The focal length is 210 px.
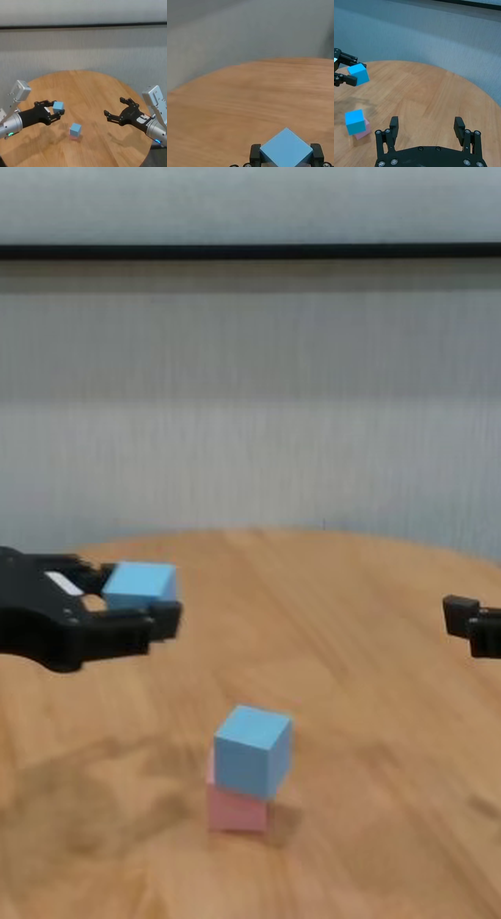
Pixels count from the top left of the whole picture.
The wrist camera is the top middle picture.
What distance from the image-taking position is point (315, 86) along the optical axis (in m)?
0.418

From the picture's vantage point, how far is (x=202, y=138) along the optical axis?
0.355 meters

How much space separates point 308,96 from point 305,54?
64.0cm

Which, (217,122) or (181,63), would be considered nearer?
(217,122)

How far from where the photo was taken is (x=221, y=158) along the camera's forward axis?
31.3cm

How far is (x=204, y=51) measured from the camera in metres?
0.541

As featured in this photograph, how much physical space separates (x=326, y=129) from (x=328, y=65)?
199 mm

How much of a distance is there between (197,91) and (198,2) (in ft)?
0.648

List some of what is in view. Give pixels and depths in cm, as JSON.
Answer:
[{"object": "block", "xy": [286, 156], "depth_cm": 14.8}]

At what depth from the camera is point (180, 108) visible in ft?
1.422

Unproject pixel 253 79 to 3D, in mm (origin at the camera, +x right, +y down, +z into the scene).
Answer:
(7, -8, 475)

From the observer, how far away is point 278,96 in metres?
0.409

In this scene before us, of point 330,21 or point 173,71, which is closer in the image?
point 173,71

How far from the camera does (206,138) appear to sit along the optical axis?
353 mm

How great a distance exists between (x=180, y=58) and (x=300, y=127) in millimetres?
310

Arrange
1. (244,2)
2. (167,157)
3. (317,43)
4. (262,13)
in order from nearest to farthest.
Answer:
(167,157)
(244,2)
(262,13)
(317,43)

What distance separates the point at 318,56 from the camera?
113.8 cm

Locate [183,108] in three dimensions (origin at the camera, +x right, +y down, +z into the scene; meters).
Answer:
(-0.129, 0.050, 0.428)
